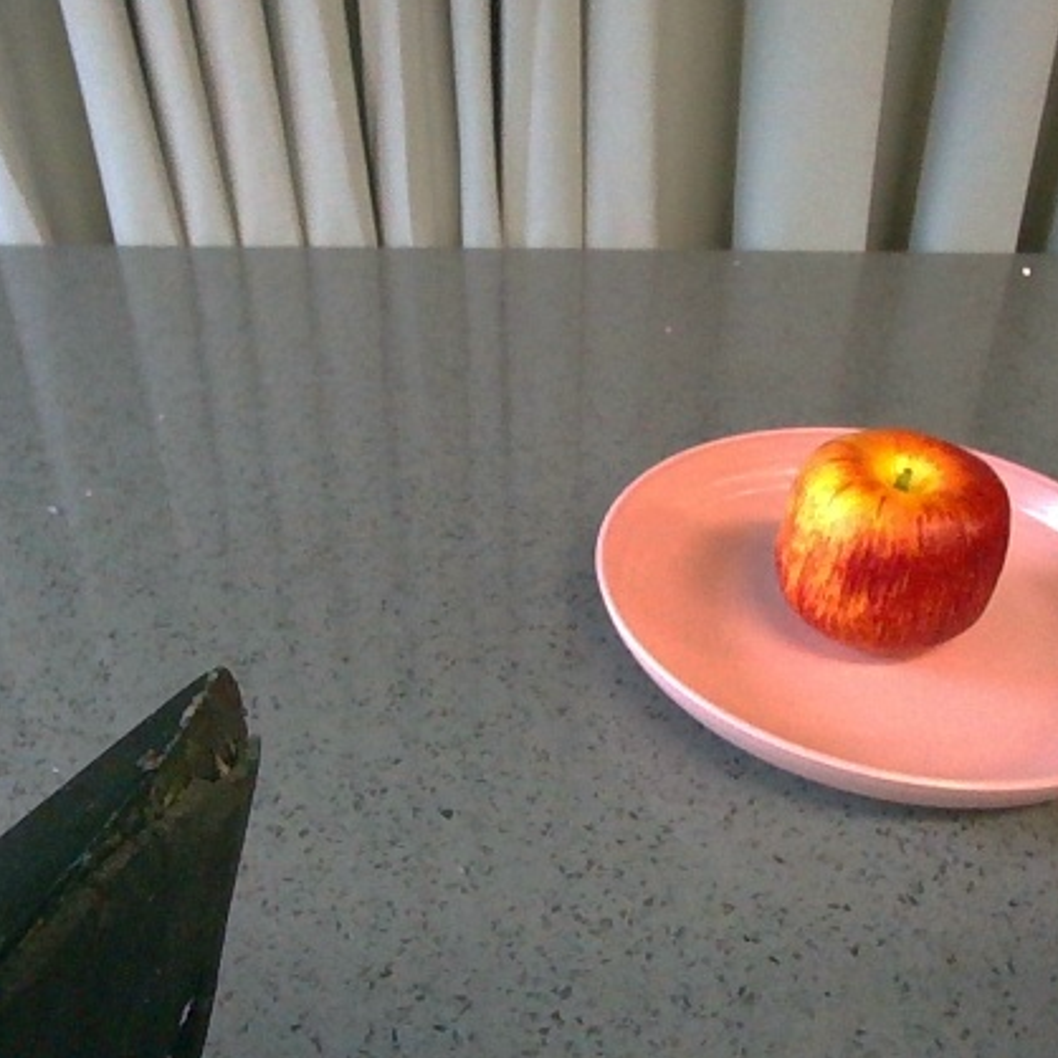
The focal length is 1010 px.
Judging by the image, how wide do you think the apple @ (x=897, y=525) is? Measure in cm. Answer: 6.6 cm
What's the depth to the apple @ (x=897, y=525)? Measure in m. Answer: 0.296 m
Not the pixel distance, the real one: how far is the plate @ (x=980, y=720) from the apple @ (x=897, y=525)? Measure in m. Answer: 0.067 m
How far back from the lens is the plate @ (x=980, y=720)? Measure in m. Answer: 0.304 m
